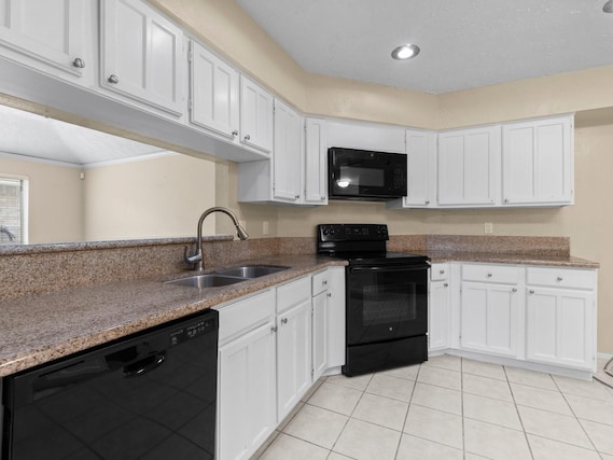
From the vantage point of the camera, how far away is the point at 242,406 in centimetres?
141

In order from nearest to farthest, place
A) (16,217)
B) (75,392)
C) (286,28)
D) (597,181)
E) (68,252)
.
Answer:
(75,392), (68,252), (16,217), (286,28), (597,181)

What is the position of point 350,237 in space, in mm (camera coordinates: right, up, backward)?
(443, -75, -3077)

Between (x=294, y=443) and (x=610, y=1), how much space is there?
3.15 meters

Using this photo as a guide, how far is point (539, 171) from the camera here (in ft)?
8.98

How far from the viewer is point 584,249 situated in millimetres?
2851

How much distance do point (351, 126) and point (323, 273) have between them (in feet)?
4.81

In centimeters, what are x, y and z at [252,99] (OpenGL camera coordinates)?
(-36, 87, -208)

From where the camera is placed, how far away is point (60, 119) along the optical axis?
1470 mm

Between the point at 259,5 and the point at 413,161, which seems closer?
the point at 259,5

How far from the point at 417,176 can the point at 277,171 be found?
1.50m

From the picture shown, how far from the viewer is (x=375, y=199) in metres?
3.14

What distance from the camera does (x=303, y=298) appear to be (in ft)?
6.53

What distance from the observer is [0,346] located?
0.70 metres

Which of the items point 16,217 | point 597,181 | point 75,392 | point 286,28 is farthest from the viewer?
point 597,181

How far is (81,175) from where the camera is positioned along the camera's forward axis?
2.13 metres

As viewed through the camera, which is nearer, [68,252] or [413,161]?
[68,252]

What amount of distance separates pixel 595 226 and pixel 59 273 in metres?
4.00

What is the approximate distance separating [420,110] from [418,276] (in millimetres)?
1677

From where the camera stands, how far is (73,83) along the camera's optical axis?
109 centimetres

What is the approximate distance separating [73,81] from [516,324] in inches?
126

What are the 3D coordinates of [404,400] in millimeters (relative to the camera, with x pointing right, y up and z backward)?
(670, -1159, -2097)

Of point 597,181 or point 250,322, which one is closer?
point 250,322
